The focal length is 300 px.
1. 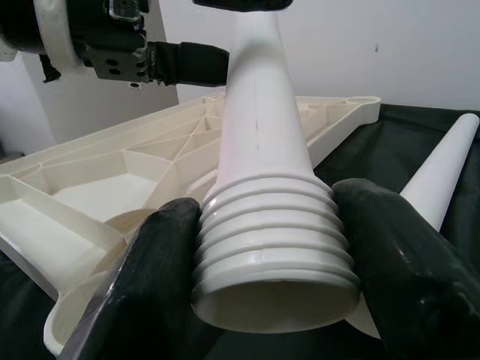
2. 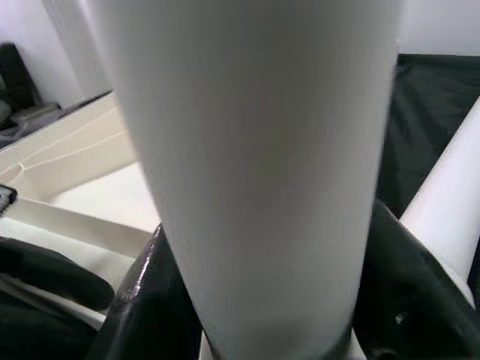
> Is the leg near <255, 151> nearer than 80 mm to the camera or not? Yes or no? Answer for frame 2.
yes
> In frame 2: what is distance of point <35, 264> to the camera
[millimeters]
170 mm from the camera.
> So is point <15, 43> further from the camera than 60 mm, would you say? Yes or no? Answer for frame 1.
yes
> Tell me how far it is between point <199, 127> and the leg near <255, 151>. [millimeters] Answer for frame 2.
It comes to 10 mm.
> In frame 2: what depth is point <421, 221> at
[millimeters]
Roughly 190 mm from the viewpoint.
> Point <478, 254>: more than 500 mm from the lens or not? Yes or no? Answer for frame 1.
no
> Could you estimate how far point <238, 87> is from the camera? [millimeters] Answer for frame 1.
It's 140 mm away.
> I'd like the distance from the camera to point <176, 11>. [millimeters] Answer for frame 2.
41 mm.
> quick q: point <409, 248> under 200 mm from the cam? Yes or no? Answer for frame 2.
yes
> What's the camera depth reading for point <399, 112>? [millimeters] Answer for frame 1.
That's 523 mm.
